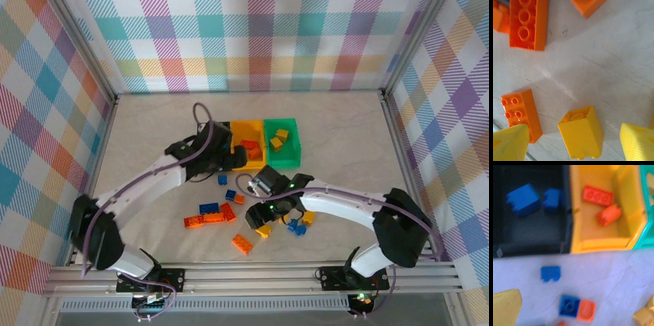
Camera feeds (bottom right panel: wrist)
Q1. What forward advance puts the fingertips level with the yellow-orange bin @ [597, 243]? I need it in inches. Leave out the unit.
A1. 5.4

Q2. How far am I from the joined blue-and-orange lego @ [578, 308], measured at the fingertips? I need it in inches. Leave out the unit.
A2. 6.0

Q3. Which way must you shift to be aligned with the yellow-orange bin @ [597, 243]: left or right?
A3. right

